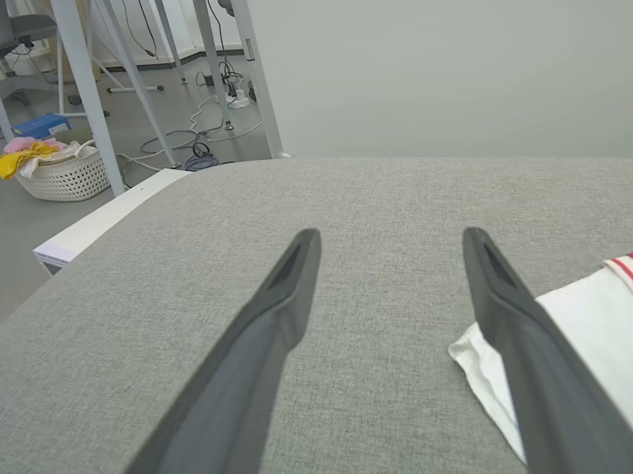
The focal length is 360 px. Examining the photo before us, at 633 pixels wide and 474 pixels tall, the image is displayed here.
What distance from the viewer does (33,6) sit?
93.13 inches

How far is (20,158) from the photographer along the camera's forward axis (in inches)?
46.06

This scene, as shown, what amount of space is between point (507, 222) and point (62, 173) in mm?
1345

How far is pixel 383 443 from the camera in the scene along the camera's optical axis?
0.168 m

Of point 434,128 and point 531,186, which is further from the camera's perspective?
point 434,128

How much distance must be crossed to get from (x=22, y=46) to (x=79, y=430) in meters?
2.870

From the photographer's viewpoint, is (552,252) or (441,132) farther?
(441,132)

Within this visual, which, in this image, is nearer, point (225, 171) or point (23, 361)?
point (23, 361)

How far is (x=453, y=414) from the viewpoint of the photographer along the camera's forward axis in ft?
0.553

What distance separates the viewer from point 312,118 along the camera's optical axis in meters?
0.669

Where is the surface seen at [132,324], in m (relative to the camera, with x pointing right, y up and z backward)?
(-0.123, -0.059, -0.267)

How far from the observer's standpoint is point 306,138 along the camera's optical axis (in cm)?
70.1

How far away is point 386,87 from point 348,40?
0.097m

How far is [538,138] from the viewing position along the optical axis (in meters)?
0.547

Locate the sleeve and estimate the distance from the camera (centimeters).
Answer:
(612, 361), 16.4 centimeters

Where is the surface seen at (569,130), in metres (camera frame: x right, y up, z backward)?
(0.415, 0.175, -0.522)

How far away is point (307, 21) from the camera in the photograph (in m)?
0.560

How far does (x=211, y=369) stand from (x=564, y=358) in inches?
2.46
